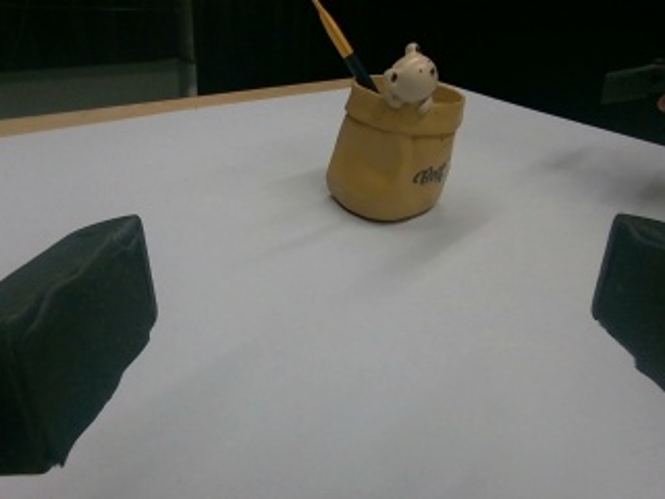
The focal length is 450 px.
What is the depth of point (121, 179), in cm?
30.8
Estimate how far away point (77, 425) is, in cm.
6.6
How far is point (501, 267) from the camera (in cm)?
27.2
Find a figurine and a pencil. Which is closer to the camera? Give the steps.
Figurine: at (412, 77), depth ≈ 24.1 cm
Pencil: at (356, 67), depth ≈ 28.0 cm
Depths: 24.1 < 28.0
Closer to the camera: figurine
